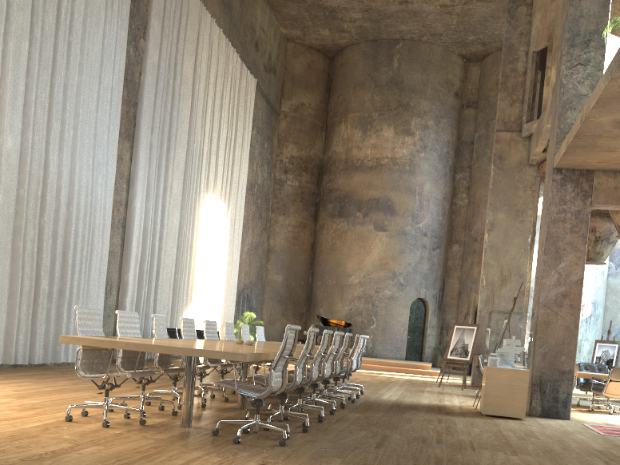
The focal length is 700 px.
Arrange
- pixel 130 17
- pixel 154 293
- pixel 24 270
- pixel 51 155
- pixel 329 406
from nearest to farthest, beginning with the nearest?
pixel 329 406, pixel 24 270, pixel 51 155, pixel 130 17, pixel 154 293

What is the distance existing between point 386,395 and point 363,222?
44.3 ft

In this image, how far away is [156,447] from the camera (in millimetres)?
5064

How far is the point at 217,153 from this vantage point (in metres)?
19.5

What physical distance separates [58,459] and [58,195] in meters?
8.07

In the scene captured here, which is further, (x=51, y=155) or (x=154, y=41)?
(x=154, y=41)

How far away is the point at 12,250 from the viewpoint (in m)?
10.6

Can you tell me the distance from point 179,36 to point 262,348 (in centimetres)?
1121

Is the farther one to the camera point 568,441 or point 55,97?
point 55,97

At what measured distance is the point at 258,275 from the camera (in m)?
24.9

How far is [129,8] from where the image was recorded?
14.2 m

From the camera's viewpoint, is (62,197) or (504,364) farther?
(504,364)

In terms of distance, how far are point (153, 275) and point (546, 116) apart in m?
9.05

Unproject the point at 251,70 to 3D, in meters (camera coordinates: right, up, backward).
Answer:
(-1.83, 4.94, -22.85)

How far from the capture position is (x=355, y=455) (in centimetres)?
552

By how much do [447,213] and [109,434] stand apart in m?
22.0

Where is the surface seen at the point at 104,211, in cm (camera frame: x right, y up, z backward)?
(-386, 39, -1331)

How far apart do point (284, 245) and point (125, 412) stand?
19523 millimetres

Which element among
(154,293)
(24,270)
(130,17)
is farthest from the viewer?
(154,293)

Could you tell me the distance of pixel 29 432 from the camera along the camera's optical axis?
521 cm

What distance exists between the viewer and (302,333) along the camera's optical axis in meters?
26.7

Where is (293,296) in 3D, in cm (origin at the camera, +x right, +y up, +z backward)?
(-61, -238, -2635)

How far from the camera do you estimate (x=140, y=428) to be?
19.4 ft
